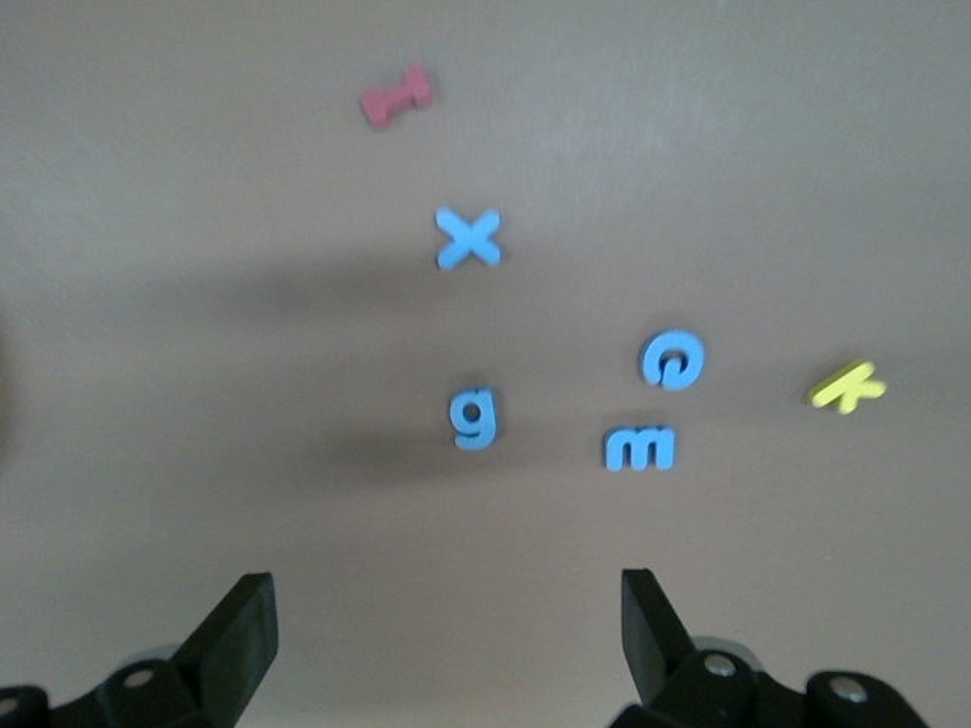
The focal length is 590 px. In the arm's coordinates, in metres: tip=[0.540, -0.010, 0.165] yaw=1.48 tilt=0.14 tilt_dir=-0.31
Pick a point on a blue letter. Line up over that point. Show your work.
Blue letter: at (474, 410)
Where the gripper would land: (474, 405)
Error right in the image ~ -0.001 m
Error up in the image ~ -0.005 m
Image right, in the arm's axes = (cos(yaw), sin(yaw)) = (cos(1.48), sin(1.48)) = (0.091, 0.996)
Image up, in the arm's axes = (-sin(yaw), cos(yaw)) = (-0.996, 0.091)
Move = error right * image right + error up * image up = -0.001 * (0.091, 0.996) + (-0.005) * (-0.996, 0.091) = (0.005, -0.001) m
Target = tip + move = (0.540, -0.010) + (0.005, -0.001) = (0.545, -0.011) m
Distance to move = sqrt(0.005**2 + (-0.001)**2) = 0.005 m
Lined up before the move (within 0.02 m)? 0.005 < 0.02, so yes
